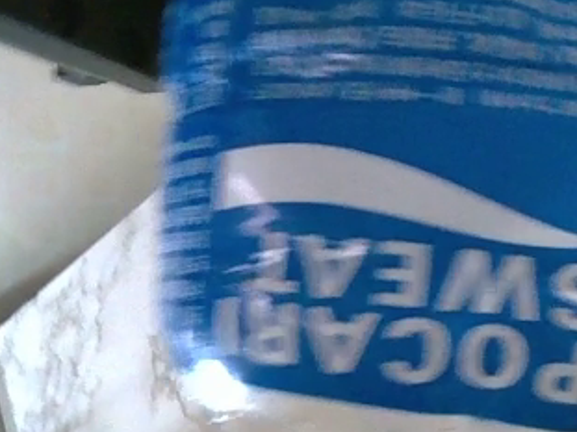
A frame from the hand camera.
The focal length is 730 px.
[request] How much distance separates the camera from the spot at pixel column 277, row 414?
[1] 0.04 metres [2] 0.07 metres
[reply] 2
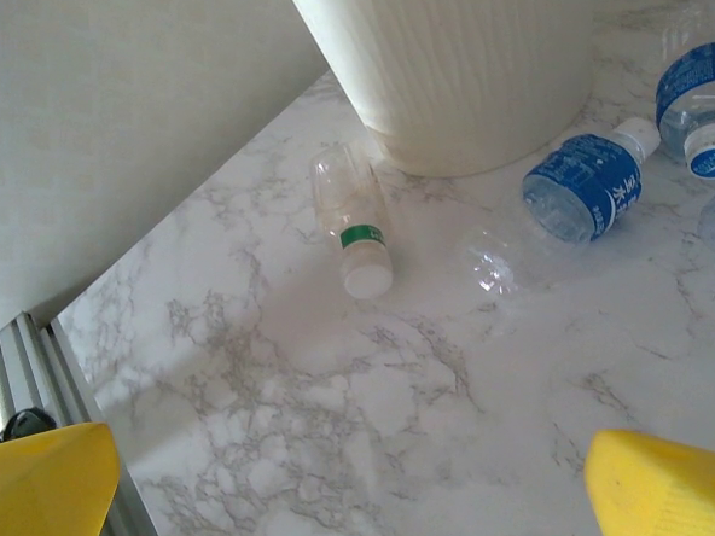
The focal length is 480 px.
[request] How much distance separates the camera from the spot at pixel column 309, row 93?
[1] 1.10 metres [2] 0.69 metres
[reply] 2
